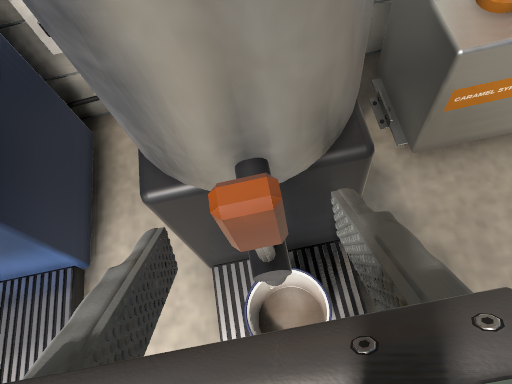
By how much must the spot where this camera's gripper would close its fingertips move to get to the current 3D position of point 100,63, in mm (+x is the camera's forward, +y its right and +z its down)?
(1, -74, -82)

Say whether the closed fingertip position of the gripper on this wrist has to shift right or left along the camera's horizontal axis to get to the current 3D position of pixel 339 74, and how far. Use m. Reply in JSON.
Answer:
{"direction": "right", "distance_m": 0.053}

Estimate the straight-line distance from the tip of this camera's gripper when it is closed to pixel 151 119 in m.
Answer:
0.092

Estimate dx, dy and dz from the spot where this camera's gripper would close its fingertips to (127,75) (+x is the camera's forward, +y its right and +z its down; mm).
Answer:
(1, -61, -77)

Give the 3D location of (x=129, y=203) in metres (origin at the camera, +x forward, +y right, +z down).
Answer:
(0.585, -0.196, 0.018)

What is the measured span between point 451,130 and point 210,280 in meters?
0.385

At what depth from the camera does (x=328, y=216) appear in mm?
409

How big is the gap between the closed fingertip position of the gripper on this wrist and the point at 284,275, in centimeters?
5.9

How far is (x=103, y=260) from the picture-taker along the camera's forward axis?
0.550 metres

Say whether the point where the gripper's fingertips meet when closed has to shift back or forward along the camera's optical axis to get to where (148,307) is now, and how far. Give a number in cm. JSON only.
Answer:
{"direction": "back", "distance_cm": 4.4}

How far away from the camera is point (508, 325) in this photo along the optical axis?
2.42 inches

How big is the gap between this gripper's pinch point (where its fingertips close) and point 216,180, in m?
0.101

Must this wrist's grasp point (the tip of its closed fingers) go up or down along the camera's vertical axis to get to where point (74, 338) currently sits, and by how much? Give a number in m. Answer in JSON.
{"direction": "down", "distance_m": 0.021}

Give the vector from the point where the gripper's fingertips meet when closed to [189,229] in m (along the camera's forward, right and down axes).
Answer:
(0.191, -0.064, 0.018)

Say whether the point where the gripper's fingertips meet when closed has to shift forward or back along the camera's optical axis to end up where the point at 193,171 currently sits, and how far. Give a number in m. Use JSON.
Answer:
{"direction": "forward", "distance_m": 0.087}

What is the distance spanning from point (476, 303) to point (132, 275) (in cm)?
11.1

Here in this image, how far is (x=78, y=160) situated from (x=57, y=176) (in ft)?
0.234

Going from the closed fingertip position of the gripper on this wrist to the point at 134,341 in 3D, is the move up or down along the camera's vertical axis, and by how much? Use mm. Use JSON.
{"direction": "down", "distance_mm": 30}

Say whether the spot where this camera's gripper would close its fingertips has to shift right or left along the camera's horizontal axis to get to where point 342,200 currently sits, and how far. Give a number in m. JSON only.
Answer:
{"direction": "right", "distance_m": 0.039}

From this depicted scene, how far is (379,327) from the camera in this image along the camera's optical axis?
0.068 metres
